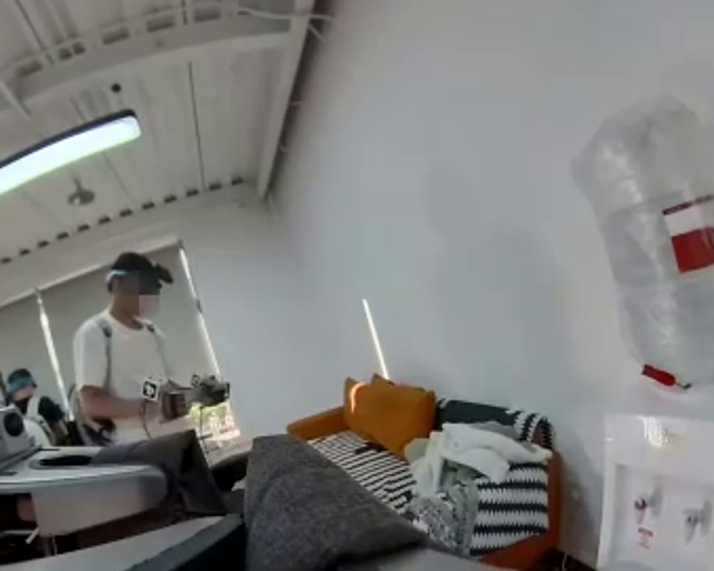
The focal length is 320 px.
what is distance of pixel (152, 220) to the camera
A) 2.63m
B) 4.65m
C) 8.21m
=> A
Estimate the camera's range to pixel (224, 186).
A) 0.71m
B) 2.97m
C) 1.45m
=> B
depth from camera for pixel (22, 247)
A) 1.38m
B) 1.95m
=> B
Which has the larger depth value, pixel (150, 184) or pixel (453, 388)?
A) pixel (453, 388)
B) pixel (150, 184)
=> B
